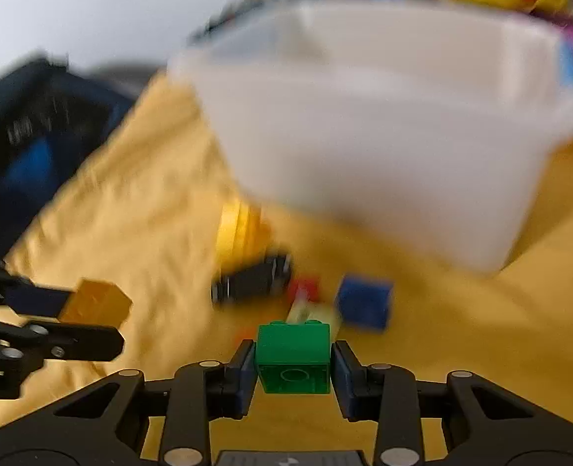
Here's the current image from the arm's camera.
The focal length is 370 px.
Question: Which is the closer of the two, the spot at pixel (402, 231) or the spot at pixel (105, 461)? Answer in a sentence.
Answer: The spot at pixel (402, 231) and the spot at pixel (105, 461) differ in depth, and the closer of them is the spot at pixel (105, 461).

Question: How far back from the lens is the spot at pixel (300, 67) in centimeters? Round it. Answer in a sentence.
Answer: The spot at pixel (300, 67) has a depth from the camera of 18 cm.

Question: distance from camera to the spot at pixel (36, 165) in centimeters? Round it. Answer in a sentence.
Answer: Along the camera's viewing axis, the spot at pixel (36, 165) is 59 cm out.

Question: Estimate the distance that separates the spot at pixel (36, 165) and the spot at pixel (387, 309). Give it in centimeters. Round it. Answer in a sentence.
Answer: Measured point to point, the spot at pixel (36, 165) and the spot at pixel (387, 309) are 69 cm apart.

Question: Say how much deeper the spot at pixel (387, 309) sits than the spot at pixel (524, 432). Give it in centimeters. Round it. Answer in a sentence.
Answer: In this image, the spot at pixel (387, 309) is behind the spot at pixel (524, 432) by roughly 16 cm.

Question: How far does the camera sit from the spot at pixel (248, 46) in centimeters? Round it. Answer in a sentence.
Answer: The camera depth at the spot at pixel (248, 46) is 31 cm.

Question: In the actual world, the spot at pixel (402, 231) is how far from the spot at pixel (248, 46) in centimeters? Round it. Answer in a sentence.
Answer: As the crow flies, the spot at pixel (402, 231) to the spot at pixel (248, 46) is 21 cm.

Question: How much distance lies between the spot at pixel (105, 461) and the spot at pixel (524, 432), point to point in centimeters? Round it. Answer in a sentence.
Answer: Measured point to point, the spot at pixel (105, 461) and the spot at pixel (524, 432) are 8 cm apart.

